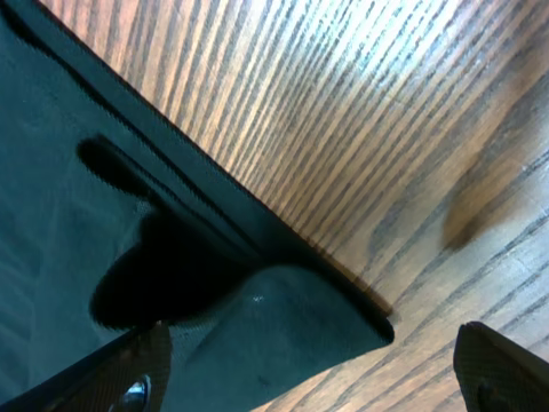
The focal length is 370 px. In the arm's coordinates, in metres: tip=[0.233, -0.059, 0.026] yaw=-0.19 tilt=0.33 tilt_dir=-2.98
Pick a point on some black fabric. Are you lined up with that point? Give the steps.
Black fabric: pixel (45, 222)
Where the gripper would land: (345, 255)
Gap right in the picture ≈ -0.134 m
Gap up in the picture ≈ -0.013 m, ignoring height (the point only appears above the landing spot because of the viewpoint)
Picture right, in the arm's axes = (cos(yaw), sin(yaw)) = (cos(-0.19), sin(-0.19)) = (0.982, -0.189)
Picture up, in the arm's axes = (-sin(yaw), cos(yaw)) = (0.189, 0.982)
Move = gap right × picture right + gap up × picture up = -0.134 × (0.982, -0.189) + (-0.013) × (0.189, 0.982) = (-0.134, 0.013) m
New position = tip + move = (0.233, -0.059) + (-0.134, 0.013) = (0.099, -0.046) m
Distance to move = √((-0.134)² + 0.013²) = 0.135 m
Lined up (within 0.02 m)? 0.135 ≥ 0.02, so no
